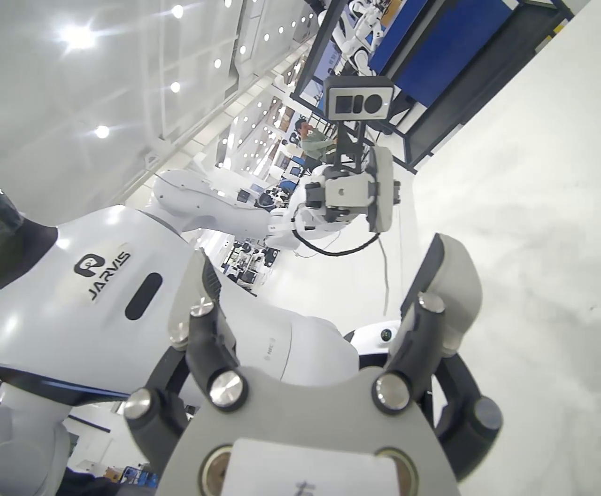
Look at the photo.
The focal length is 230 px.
1. Now find how far the surface at (559, 341) is from the surface at (94, 132).
[a] 249.4 centimeters [b] 515.7 centimeters [c] 120.6 centimeters [d] 58.3 centimeters
[b] 515.7 centimeters
2. Can you tell me which is farther away, the surface at (94, 132) or the surface at (559, 341)?
[a] the surface at (94, 132) [b] the surface at (559, 341)
[a] the surface at (94, 132)
3. Between the surface at (235, 212) and the surface at (124, 148), which is nearer the lens?
[a] the surface at (235, 212) [b] the surface at (124, 148)
[a] the surface at (235, 212)
4. Can you tell how far the surface at (499, 94) is from the camera?
[a] 41.0 centimeters [b] 25.8 centimeters
[a] 41.0 centimeters
5. depth of the surface at (404, 138)
[a] 67.4 centimeters [b] 134.6 centimeters
[b] 134.6 centimeters
6. What's the z-distance of the surface at (152, 366) from the camera?
[a] 29.0 centimeters [b] 51.9 centimeters [c] 93.0 centimeters
[a] 29.0 centimeters
